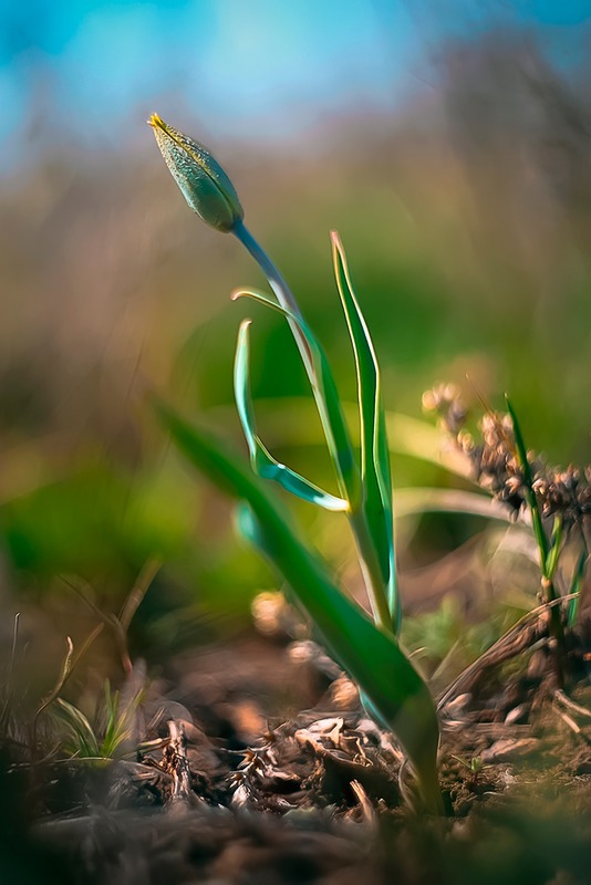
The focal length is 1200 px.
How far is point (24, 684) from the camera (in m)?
0.285
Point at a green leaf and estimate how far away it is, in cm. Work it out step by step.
Location: (328, 606)
Endpoints: (158, 401), (441, 809)
Span in pixels = sqrt((441 - 158)^2 + (809 - 401)^2) = 497 px
Actual span: about 9.7 cm
Depth = focal length * actual span / span in pixels = 1200 * 9.7 / 497 = 23.4 cm
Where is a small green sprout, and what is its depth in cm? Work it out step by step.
Location: (350, 469)
Endpoints: (162, 121), (433, 812)
Span in pixels = sqrt((433 - 162)^2 + (812 - 121)^2) = 742 px
Actual span: about 16.4 cm
Depth = focal length * actual span / span in pixels = 1200 * 16.4 / 742 = 26.5 cm
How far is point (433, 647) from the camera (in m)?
0.354
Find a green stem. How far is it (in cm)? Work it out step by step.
Location: (329, 427)
Endpoints: (239, 221), (389, 630)
Span in pixels = sqrt((389 - 239)^2 + (630 - 221)^2) = 436 px
Actual span: about 9.7 cm
Depth = focal length * actual span / span in pixels = 1200 * 9.7 / 436 = 26.7 cm
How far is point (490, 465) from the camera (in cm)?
30.1
